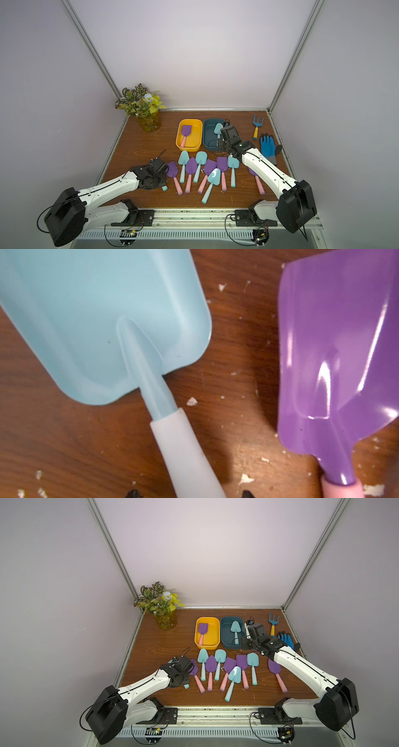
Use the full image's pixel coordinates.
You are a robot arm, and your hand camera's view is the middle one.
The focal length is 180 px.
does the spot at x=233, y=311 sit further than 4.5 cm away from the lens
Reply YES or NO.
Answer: YES
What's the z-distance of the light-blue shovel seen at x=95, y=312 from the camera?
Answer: 8.4 cm
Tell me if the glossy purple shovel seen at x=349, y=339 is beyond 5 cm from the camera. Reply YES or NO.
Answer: YES
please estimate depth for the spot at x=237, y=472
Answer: 10.3 cm
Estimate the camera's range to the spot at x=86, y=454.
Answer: 9.2 cm
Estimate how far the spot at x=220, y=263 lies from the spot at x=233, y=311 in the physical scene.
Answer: 2.1 cm
